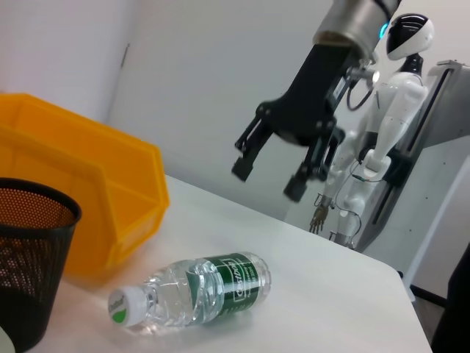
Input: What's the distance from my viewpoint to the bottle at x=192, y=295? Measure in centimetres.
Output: Its depth is about 39.5cm.
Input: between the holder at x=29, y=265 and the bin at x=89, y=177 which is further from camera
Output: The bin, I'd say.
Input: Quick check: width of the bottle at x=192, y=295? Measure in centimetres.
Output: My estimate is 6.0cm.
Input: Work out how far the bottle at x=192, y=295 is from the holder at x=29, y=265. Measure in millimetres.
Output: Somewhere around 143mm.
